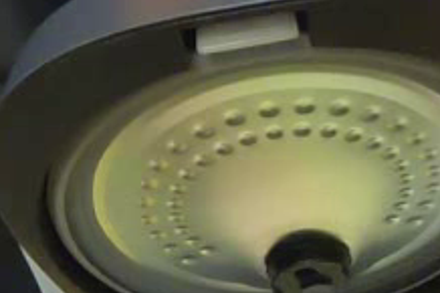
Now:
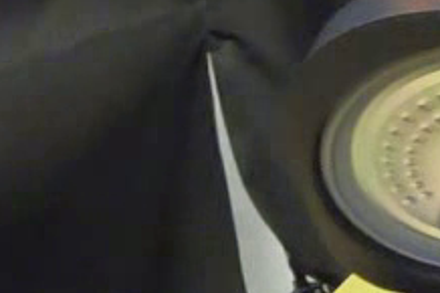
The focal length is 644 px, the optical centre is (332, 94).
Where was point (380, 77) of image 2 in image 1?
[112, 117]
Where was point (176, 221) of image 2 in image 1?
out of view
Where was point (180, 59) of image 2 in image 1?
out of view
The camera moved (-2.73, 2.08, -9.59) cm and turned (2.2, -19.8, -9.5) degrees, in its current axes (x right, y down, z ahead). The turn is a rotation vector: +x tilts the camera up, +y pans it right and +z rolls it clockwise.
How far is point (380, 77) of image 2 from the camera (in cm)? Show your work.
Match in image 1: (112, 117)
Lens distortion: too large to triangulate
Depth ≈ 31.6 cm
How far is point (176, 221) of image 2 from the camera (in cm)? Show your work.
Match in image 1: out of view, so can't triangulate
Depth ≈ 104.3 cm
